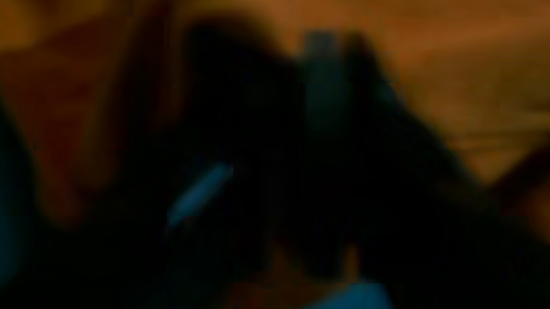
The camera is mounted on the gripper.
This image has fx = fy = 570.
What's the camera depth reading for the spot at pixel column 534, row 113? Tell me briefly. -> About 16.7 centimetres from the camera.
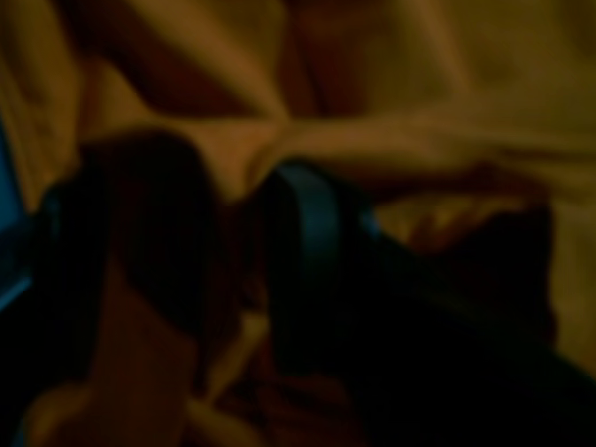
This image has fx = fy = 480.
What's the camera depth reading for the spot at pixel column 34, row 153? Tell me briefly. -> About 13.0 centimetres from the camera.
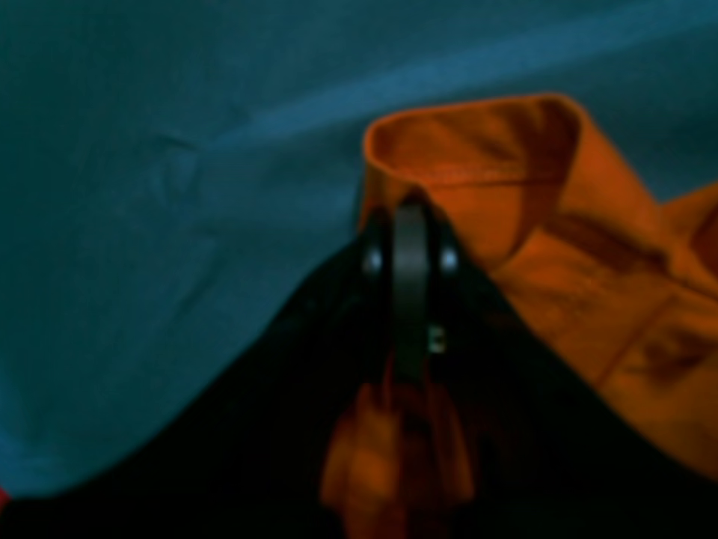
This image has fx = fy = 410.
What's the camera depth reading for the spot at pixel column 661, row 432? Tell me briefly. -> About 9.0 centimetres from the camera.
